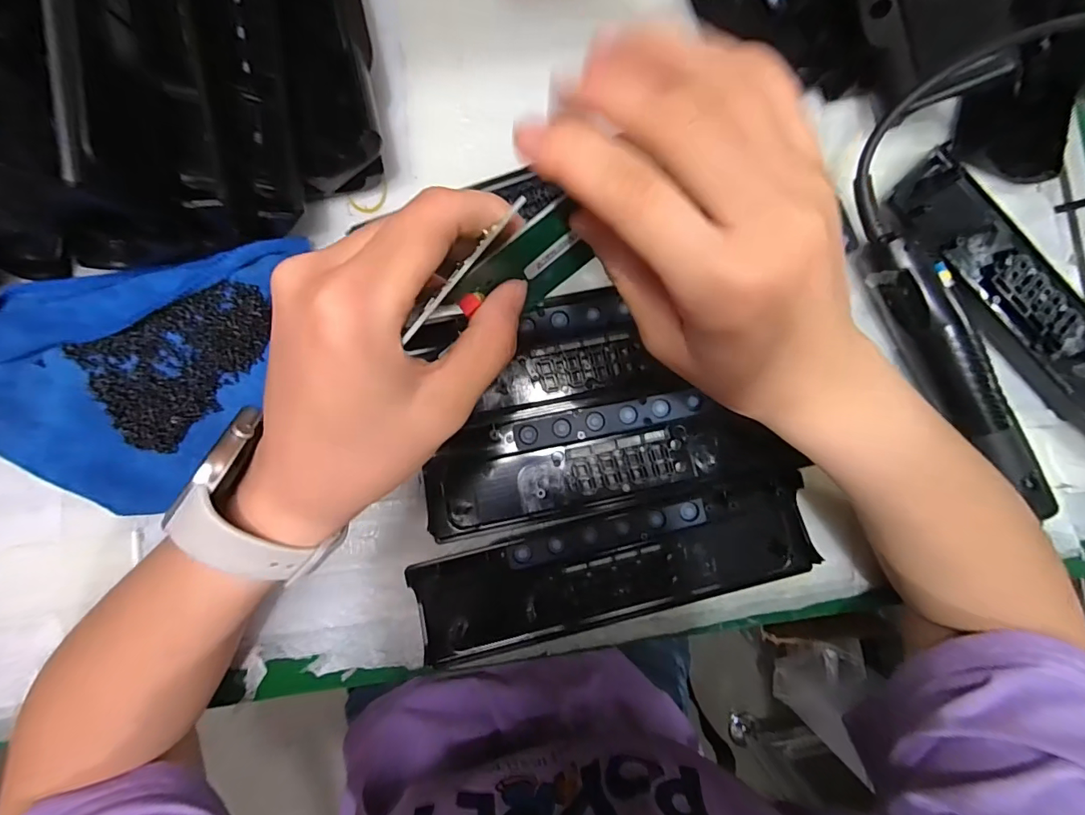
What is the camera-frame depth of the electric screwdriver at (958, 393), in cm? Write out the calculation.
Opposite edges: (868, 242), (1048, 518)
Real size across the view ~ 20.9 cm
Size in the image = sqrt((1048 - 868)**2 + (518 - 242)**2) = 330 px
Focal length ~ 480 px
Depth = focal length * real size / size in the image = 480 * 20.9 / 330 = 30.4 cm
